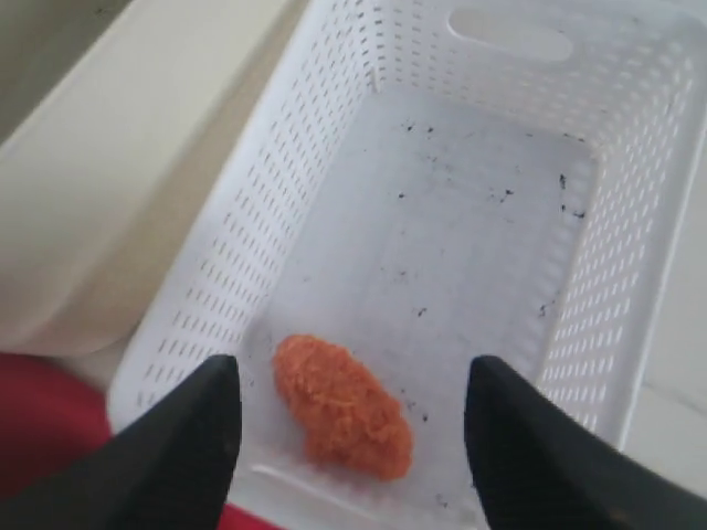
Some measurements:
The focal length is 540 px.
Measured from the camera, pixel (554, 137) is 27.5 centimeters away.
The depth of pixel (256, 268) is 23.3 centimeters.
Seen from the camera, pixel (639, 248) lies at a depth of 18.7 centimeters.
